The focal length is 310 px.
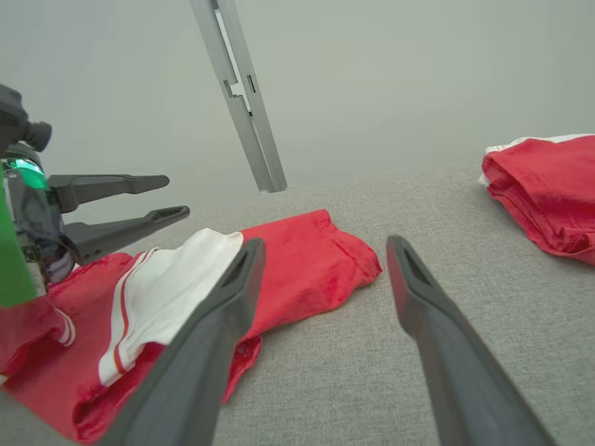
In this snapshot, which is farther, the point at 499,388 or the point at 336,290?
the point at 336,290

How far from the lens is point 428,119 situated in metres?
0.653

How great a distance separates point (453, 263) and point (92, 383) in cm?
26.6

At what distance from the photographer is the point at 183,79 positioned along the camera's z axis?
65.5 cm

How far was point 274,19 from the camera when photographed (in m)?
0.576

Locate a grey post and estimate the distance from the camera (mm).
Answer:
(240, 93), 662 mm

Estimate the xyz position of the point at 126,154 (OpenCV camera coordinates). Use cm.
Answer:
(-41.4, -16.7, 75.8)

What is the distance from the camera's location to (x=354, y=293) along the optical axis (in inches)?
9.33

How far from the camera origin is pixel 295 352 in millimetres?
209

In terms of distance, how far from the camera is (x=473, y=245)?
250 mm

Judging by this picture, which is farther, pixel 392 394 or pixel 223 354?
pixel 392 394

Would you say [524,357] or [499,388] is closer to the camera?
[499,388]

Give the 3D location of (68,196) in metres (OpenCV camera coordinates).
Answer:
(-0.170, -0.020, 0.232)

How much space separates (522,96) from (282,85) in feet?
1.678

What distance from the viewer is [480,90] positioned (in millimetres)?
612

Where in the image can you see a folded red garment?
[594, 192]

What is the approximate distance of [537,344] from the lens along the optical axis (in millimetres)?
173

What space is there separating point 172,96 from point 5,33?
0.363 m

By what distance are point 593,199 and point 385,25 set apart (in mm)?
511
